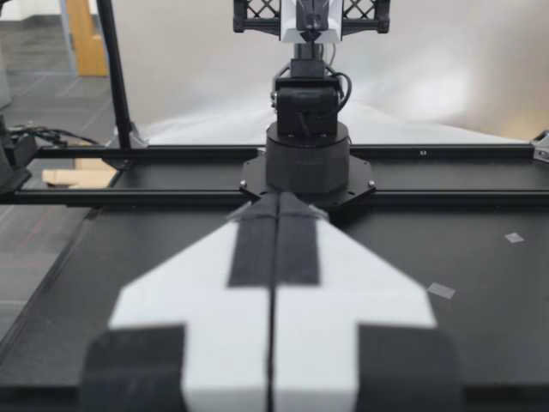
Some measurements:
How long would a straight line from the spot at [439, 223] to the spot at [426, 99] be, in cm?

About 30.6 centimeters.

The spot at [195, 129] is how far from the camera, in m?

About 0.986 meters.

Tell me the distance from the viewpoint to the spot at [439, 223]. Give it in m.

About 0.763 meters.

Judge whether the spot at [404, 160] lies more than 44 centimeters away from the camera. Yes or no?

Yes.

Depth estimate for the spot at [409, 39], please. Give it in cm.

About 92.4 centimeters.

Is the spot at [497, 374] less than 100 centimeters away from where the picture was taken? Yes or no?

Yes.

